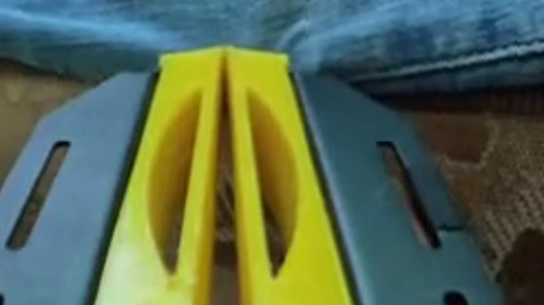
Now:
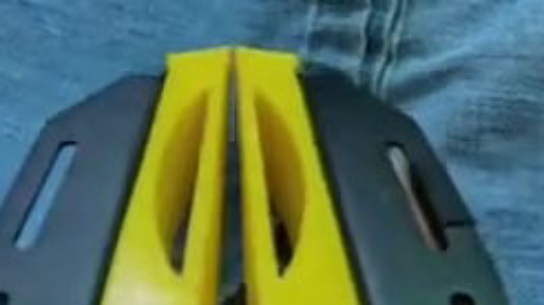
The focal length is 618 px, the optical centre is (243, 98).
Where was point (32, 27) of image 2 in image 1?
out of view
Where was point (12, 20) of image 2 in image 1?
out of view
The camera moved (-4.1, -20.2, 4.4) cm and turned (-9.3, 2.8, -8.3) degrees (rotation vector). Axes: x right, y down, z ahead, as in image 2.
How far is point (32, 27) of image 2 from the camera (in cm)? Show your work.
In image 1: out of view, so can't triangulate
Depth ≈ 25.2 cm
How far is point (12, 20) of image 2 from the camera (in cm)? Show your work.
In image 1: out of view, so can't triangulate
Depth ≈ 25.6 cm
